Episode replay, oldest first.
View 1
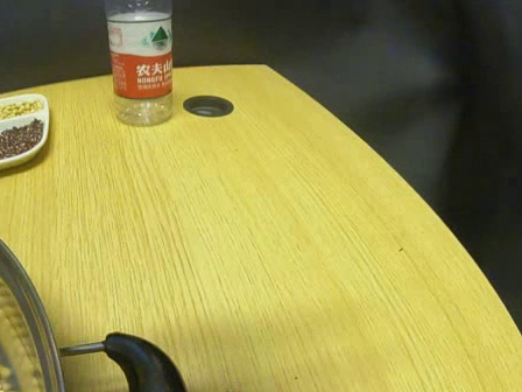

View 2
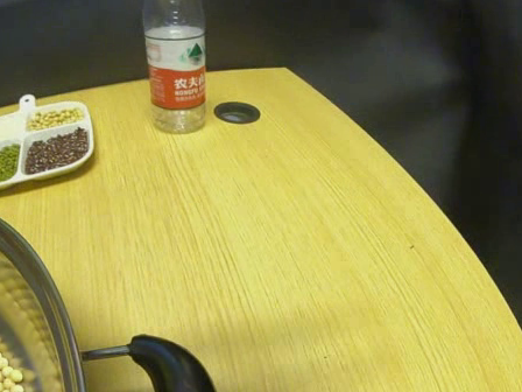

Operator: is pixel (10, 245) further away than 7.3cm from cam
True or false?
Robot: true
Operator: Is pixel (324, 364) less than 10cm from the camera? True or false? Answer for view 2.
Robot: false
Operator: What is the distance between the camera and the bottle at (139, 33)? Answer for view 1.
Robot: 29.9cm
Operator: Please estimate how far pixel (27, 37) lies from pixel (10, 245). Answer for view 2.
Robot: 43.2cm
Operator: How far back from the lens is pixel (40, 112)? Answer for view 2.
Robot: 40.3cm
